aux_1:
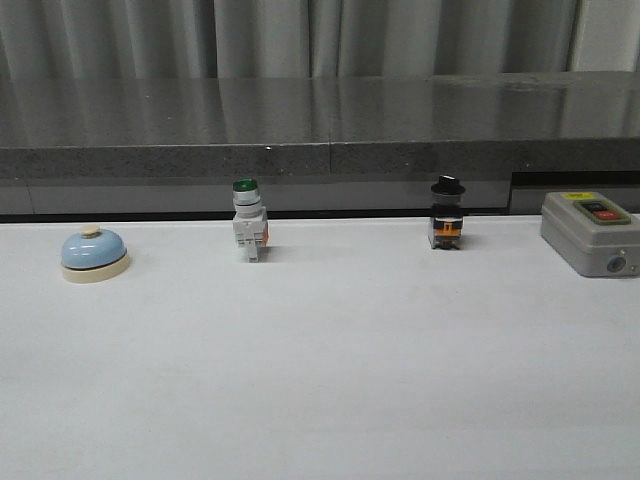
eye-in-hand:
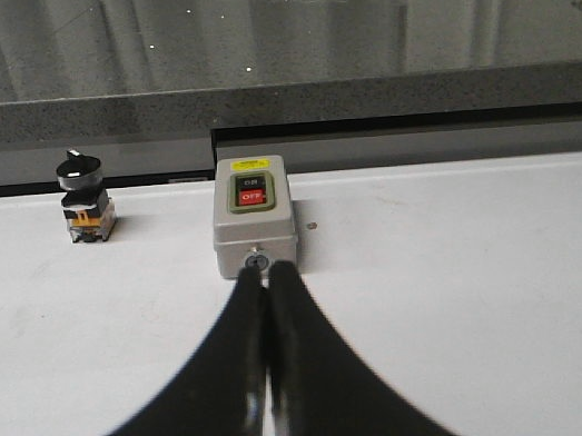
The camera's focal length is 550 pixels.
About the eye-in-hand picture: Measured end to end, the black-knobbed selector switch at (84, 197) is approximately 7.4 cm.
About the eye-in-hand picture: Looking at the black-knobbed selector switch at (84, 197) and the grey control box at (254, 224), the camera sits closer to the grey control box.
